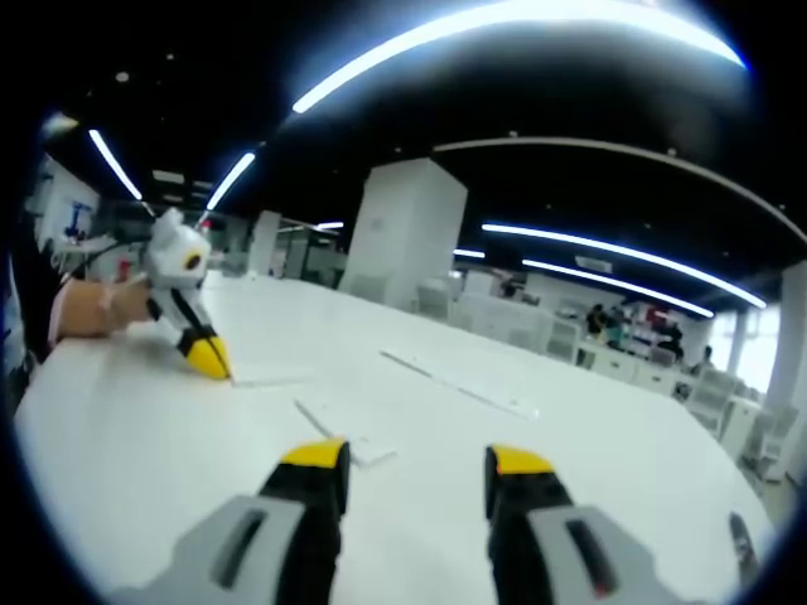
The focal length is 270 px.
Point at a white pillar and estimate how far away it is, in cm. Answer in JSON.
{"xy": [412, 204], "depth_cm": 294.3}
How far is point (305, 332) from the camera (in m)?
0.47
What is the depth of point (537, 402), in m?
0.35
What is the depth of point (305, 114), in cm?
224.4
